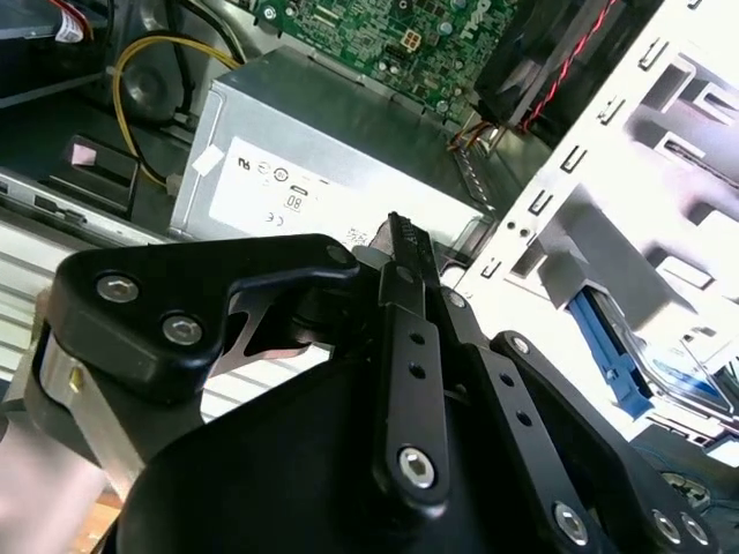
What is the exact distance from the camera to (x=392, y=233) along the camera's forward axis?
0.499 ft

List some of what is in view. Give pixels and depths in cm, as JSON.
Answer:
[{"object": "disk", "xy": [609, 356], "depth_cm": 31.4}]

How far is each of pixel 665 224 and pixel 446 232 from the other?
258 millimetres

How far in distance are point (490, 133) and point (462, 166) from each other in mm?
60

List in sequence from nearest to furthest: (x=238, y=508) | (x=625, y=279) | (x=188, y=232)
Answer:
(x=238, y=508), (x=188, y=232), (x=625, y=279)

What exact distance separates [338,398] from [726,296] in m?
0.476

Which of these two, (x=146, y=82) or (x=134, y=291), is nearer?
(x=134, y=291)

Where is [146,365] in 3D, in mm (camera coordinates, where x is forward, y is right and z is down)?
(71, -35, 14)

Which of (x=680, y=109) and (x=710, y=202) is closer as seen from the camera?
(x=680, y=109)

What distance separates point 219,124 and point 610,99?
0.518ft

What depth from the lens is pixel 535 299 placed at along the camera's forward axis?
16.85 inches

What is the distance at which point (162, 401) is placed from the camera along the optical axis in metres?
0.075

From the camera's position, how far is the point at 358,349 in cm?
10.8

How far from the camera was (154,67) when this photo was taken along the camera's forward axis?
0.326m

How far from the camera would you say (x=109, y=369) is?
0.244ft

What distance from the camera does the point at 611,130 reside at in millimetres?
178

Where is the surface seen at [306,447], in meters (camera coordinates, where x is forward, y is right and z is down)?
(0.070, -0.009, 0.027)

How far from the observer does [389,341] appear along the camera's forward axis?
0.092m
